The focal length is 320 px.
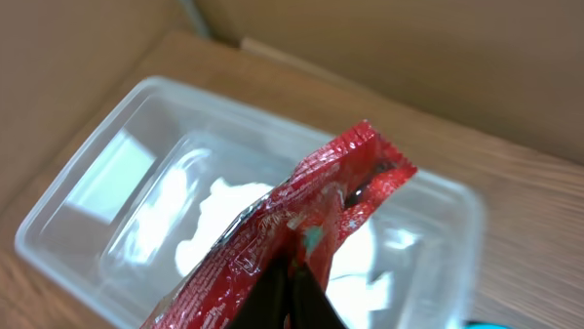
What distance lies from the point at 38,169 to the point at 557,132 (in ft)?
1.944

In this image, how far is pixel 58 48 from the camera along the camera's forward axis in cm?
36.7

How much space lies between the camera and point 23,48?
1.106 feet

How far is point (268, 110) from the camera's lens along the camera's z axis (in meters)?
0.407

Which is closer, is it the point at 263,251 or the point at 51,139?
the point at 263,251

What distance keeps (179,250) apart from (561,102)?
1.200 feet

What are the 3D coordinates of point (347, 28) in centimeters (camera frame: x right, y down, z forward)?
(5.8, -14.2, 32.9)

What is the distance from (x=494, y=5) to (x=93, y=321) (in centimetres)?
45.1

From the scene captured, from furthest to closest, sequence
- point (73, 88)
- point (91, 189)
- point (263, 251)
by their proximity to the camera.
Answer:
point (73, 88)
point (91, 189)
point (263, 251)

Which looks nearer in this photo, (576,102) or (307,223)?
(307,223)

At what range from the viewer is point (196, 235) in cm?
30.9

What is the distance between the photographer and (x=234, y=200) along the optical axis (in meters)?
0.318

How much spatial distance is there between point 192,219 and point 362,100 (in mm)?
244

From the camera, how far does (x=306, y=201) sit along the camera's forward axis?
0.325 ft

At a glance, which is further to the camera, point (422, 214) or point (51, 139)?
point (51, 139)

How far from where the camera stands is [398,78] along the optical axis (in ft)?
1.145

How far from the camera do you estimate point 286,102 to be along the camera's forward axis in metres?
0.408

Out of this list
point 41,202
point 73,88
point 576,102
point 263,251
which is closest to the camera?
point 263,251

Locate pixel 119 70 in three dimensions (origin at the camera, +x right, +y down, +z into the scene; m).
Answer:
(-0.249, -0.135, 0.450)

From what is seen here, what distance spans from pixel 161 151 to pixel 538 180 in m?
0.404

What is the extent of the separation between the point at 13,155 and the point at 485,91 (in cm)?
52.8

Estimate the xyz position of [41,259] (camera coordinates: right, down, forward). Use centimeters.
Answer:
(-20.2, 7.6, 25.1)

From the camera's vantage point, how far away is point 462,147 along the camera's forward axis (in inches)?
13.59
